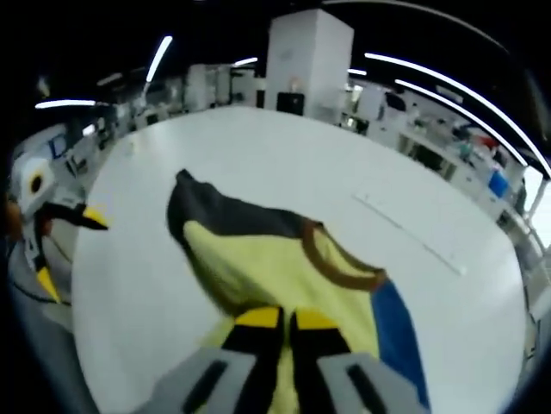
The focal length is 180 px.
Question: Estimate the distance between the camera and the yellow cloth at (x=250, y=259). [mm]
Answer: 215 millimetres from the camera.

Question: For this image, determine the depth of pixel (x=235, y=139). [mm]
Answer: That's 565 millimetres.

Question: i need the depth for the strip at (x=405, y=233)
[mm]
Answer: It's roughly 266 millimetres from the lens.

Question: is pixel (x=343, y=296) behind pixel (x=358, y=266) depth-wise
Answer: Nope

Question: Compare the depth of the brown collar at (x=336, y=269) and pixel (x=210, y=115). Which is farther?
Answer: Pixel (x=210, y=115) is further away.

